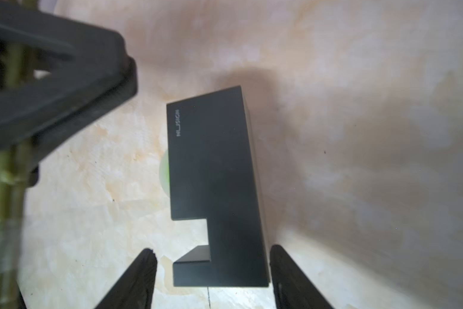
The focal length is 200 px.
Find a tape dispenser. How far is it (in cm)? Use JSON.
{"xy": [211, 164], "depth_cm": 12.9}
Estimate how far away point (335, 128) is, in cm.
13.9
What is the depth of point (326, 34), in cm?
15.3
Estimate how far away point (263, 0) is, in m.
0.186
